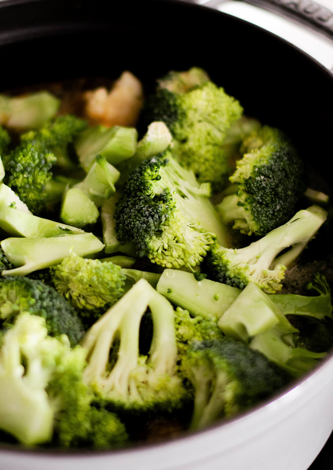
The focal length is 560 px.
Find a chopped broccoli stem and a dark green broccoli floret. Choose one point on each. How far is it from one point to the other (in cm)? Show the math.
Chopped broccoli stem: at (196, 293), depth ≈ 22.1 cm
Dark green broccoli floret: at (265, 253), depth ≈ 23.7 cm
Offset across the image ≈ 3.3 cm
Depth offset = 23.7 - 22.1 = 1.6 cm
Total distance = √(offset across the image² + depth offset²) = √(3.3² + 1.6²) = 3.7 cm
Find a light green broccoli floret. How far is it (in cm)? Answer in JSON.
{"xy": [196, 122], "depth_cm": 27.4}
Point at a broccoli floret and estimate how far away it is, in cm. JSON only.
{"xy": [129, 364], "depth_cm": 20.6}
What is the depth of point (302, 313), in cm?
22.5
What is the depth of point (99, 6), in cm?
28.7
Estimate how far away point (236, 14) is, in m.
0.28
